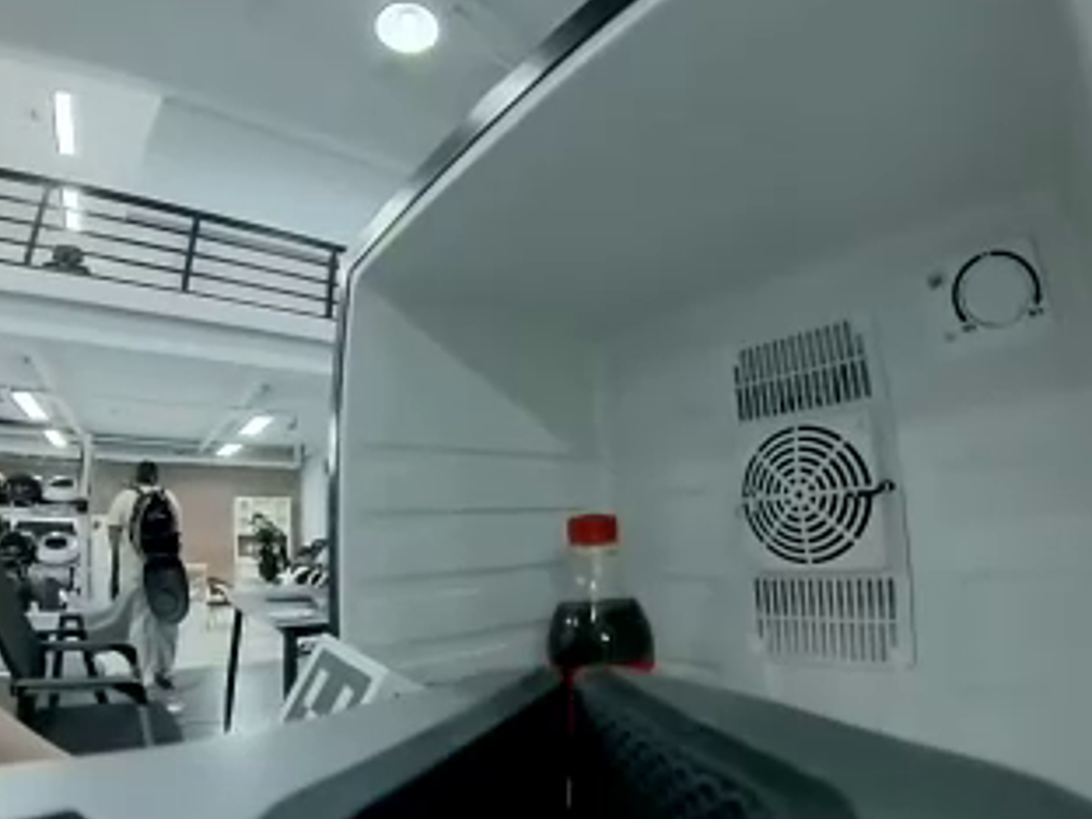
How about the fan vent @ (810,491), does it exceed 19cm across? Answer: nope
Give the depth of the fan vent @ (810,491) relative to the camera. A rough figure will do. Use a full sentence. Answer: As far as I can tell, the fan vent @ (810,491) is 30cm from the camera.
